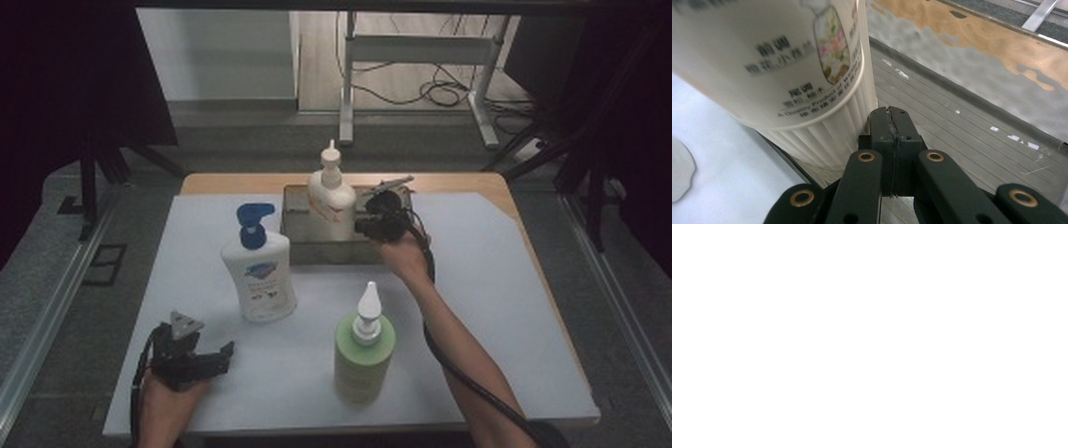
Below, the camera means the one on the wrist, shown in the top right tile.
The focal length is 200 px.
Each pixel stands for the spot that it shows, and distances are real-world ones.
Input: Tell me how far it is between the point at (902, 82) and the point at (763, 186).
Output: Around 158 millimeters
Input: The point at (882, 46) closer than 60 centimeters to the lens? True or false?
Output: True
